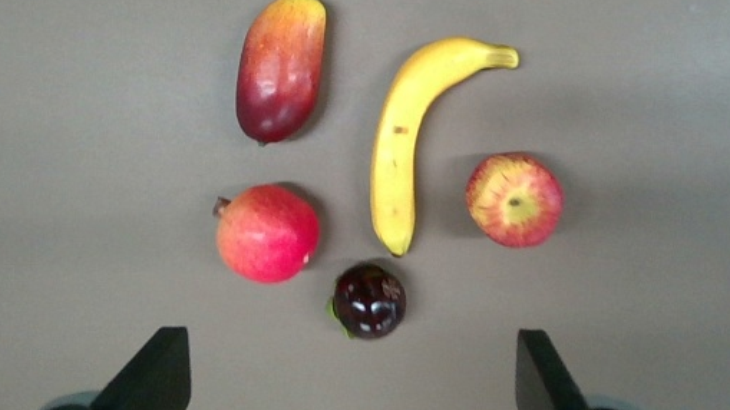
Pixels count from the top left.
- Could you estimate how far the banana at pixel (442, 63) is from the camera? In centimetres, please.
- 43.1 cm
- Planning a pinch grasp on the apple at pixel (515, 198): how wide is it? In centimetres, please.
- 7.4 cm
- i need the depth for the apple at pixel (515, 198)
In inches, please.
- 15.9 in
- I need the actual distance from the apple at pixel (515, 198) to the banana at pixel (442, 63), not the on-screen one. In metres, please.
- 0.117 m
